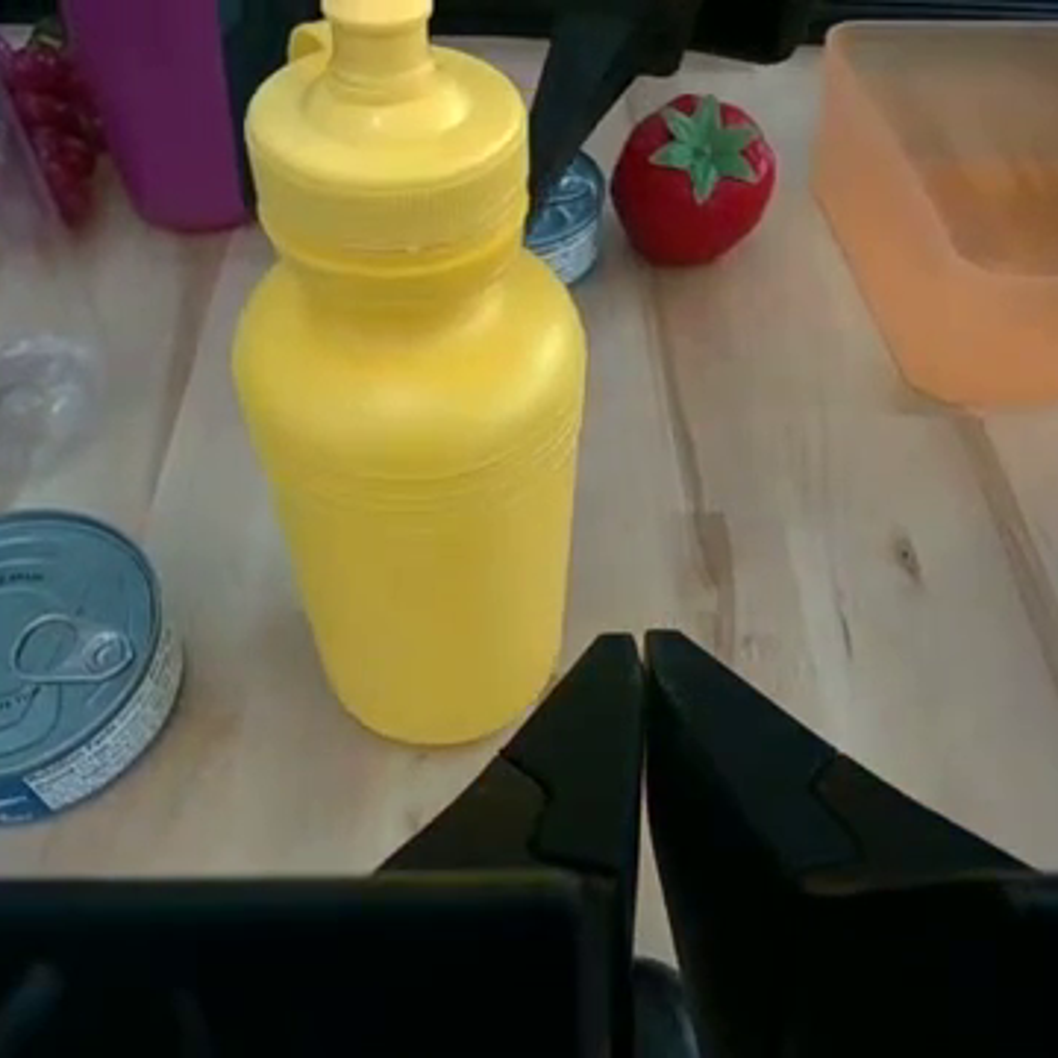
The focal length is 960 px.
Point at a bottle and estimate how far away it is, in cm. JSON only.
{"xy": [407, 339], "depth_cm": 18.0}
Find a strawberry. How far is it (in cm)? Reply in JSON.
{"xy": [695, 174], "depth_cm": 37.7}
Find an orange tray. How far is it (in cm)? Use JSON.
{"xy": [1038, 298], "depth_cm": 33.0}
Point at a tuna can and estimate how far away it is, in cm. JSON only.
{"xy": [562, 230], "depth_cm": 38.6}
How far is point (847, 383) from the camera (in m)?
0.380
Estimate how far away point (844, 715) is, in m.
0.290
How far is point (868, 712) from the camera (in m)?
0.291
